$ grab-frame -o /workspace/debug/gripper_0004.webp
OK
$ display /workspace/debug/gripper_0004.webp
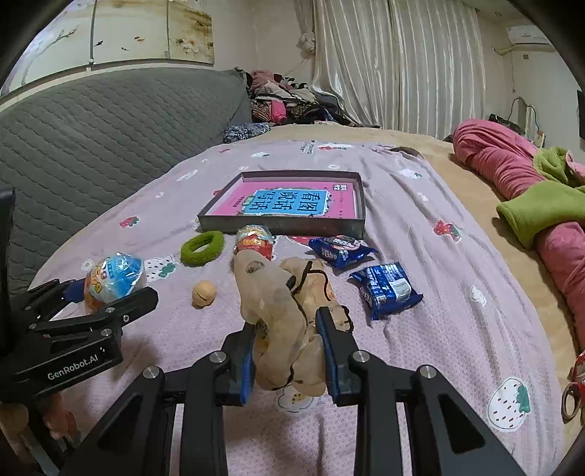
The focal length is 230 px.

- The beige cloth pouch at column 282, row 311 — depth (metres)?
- 0.094 m
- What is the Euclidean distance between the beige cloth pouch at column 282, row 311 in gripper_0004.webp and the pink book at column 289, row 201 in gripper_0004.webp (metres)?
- 0.396 m
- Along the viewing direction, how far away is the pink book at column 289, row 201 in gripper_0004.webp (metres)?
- 0.465 m
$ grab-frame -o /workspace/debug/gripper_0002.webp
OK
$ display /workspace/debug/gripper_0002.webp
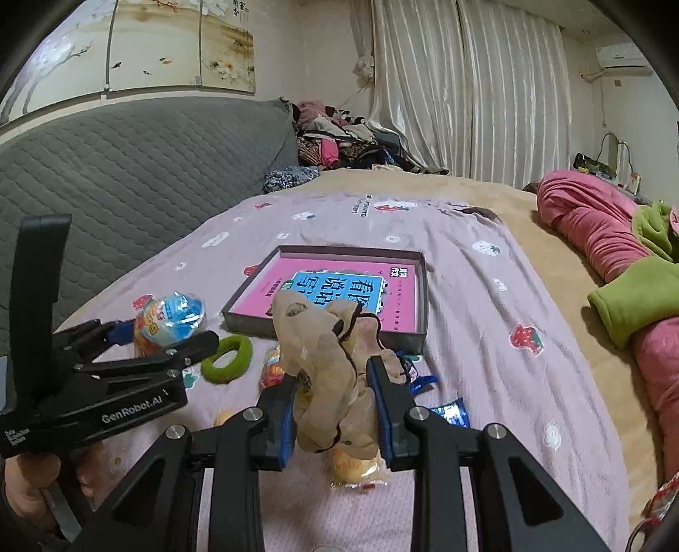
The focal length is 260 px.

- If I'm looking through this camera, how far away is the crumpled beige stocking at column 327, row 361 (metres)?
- 0.103 m
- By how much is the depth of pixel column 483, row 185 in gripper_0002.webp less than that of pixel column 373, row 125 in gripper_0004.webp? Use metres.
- 0.848 m
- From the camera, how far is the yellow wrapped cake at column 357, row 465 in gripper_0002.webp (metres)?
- 0.183 m
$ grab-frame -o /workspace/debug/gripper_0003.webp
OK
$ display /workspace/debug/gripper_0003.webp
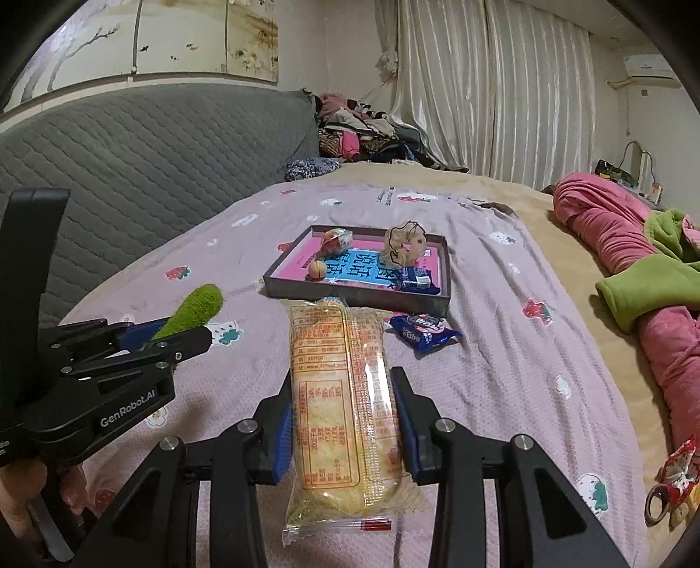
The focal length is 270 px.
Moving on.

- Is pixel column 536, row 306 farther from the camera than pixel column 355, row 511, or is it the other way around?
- Pixel column 536, row 306
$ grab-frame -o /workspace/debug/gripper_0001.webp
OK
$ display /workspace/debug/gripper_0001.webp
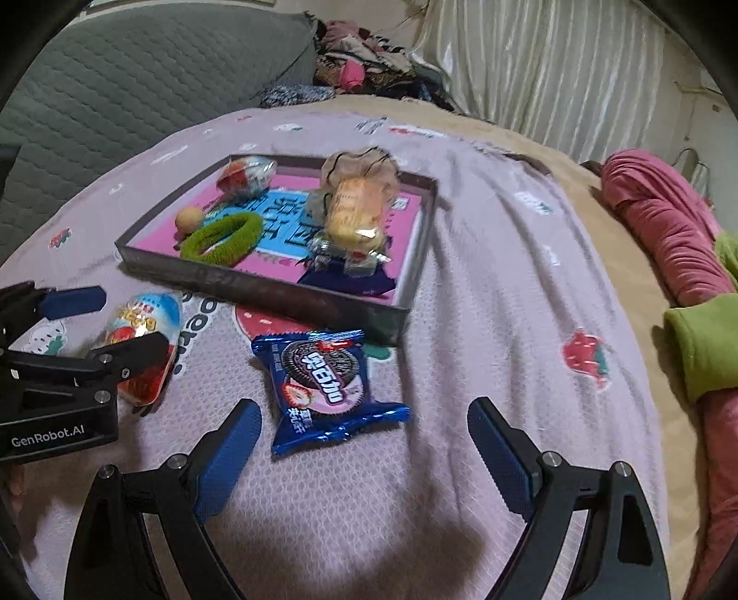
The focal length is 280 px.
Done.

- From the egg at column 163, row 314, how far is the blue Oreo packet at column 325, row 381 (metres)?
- 0.110 m
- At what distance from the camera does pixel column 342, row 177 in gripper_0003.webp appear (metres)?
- 1.265 m
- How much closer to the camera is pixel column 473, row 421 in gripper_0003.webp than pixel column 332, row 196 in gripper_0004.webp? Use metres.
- 0.237 m
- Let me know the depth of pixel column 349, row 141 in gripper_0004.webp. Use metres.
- 0.970 m
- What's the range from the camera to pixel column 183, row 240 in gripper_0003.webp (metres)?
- 0.612 m
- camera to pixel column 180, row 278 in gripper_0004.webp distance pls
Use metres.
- 0.299 m
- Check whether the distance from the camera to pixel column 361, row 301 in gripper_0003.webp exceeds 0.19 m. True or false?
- True
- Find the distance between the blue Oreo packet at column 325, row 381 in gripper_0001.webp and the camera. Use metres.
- 0.142 m
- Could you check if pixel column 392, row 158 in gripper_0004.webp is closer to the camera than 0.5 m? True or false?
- False
